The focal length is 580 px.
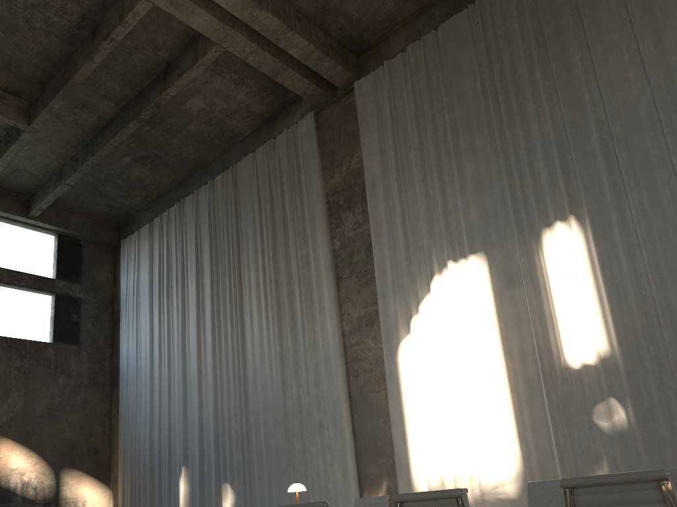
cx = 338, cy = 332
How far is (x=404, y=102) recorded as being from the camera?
33.7 feet

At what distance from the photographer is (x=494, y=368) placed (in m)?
8.35

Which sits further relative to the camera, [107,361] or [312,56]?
[107,361]

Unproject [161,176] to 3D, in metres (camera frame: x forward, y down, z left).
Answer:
(14.86, -3.98, 4.52)

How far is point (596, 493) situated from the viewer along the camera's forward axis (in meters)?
2.40

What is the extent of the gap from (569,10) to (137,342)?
1196 centimetres

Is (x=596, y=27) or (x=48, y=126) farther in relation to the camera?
(x=48, y=126)

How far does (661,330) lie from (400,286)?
13.2 ft

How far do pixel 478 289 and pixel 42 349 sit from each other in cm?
1152

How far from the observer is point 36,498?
13.9 m

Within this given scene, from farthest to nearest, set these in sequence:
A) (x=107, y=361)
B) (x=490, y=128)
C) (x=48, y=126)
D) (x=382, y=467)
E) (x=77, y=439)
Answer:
(x=107, y=361) > (x=77, y=439) > (x=48, y=126) > (x=382, y=467) > (x=490, y=128)

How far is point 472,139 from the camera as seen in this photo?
919 centimetres

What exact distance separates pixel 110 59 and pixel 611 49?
8.66m

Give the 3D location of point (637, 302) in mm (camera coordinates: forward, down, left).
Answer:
(7185, -371, -3691)

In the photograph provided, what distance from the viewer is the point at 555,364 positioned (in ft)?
25.4

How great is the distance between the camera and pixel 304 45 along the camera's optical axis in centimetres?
1033

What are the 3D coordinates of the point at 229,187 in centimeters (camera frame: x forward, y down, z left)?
(1340, -334, 251)

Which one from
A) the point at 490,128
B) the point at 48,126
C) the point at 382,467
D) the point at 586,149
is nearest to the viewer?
the point at 586,149

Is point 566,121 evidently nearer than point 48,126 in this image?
Yes

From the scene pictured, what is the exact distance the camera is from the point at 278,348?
1139 cm

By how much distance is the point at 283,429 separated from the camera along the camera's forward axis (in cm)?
1095

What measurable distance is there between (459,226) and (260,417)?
17.7 ft

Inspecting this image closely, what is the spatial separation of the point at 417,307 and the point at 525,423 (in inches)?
102
